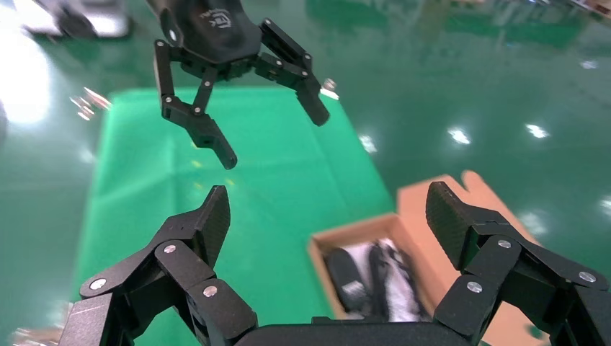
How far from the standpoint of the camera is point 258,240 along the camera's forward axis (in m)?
0.58

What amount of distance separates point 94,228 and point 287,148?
418 mm

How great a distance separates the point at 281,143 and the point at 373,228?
0.30 meters

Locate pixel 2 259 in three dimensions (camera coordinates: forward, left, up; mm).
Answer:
(489, 478, -130)

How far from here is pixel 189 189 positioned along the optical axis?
2.057 ft

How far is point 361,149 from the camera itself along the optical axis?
0.80m

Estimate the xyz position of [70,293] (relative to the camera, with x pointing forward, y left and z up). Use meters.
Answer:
(0.470, 0.357, -0.176)

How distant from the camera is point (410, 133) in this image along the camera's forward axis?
895 mm

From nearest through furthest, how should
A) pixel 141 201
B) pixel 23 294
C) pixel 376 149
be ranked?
pixel 23 294 → pixel 141 201 → pixel 376 149

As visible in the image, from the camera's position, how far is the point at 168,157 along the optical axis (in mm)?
674

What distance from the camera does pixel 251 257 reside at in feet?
1.81

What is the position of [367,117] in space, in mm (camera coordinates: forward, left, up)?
(910, -172, 172)

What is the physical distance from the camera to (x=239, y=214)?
23.88 inches

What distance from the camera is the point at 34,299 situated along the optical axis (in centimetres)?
45.8

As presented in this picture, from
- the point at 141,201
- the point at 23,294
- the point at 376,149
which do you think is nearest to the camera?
the point at 23,294

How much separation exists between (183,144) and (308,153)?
0.29 m

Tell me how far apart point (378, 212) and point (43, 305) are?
58.8 centimetres

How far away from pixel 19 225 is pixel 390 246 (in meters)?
0.66

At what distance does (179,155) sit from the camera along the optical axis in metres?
0.68

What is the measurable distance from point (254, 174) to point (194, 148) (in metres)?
0.15

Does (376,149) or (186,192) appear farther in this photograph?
(376,149)

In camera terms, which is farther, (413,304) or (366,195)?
(366,195)

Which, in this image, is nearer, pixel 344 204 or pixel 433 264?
pixel 433 264
